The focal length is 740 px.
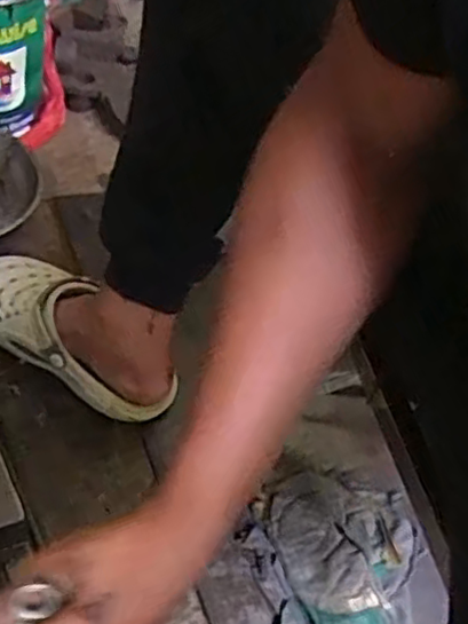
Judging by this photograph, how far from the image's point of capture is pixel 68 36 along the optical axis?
1166 millimetres

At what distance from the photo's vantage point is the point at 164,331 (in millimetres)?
707

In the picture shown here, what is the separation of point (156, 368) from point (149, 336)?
3.6 cm

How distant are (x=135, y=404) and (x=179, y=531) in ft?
1.343

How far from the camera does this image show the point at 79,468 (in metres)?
0.731

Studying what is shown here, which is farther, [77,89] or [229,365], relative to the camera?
[77,89]

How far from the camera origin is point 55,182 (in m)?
1.031

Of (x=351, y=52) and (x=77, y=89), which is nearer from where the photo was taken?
(x=351, y=52)

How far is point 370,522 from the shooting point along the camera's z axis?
28.73 inches

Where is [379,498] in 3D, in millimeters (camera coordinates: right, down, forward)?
(145, 192, 777)

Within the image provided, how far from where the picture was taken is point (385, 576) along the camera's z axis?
716 millimetres

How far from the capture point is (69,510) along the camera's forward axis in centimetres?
70.5

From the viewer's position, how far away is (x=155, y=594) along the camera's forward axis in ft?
1.133

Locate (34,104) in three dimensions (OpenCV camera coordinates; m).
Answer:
(-0.294, -0.303, 1.084)

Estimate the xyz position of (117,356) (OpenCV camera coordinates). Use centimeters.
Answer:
(-11.4, 4.4, 71.3)

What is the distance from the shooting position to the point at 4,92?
40.23 inches

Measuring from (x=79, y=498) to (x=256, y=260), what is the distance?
0.437 m

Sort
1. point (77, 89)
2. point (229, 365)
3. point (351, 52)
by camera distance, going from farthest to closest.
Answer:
point (77, 89), point (229, 365), point (351, 52)

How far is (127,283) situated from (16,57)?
18.25 inches

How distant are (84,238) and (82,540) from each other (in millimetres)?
665

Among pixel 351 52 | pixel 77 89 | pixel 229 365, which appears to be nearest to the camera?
pixel 351 52

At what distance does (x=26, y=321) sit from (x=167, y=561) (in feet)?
1.559
